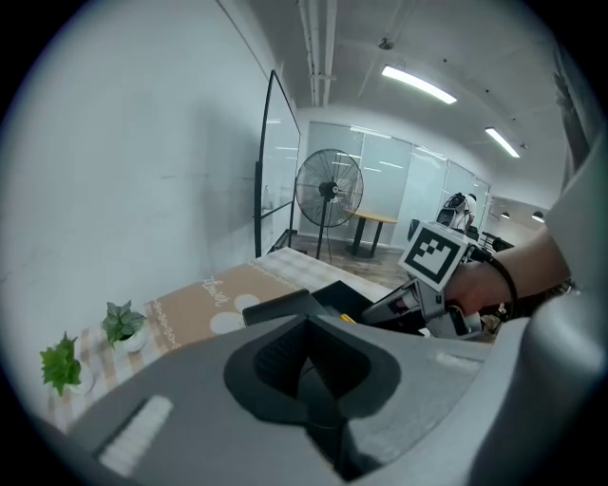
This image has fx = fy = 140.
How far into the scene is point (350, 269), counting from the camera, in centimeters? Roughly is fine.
201 cm.
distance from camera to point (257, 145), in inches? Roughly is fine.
46 in.
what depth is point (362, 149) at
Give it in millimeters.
2369 mm.
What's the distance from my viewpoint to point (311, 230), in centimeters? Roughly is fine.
301 cm.
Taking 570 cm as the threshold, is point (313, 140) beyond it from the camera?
No.
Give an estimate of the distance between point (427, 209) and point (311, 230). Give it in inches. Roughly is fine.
106 in.
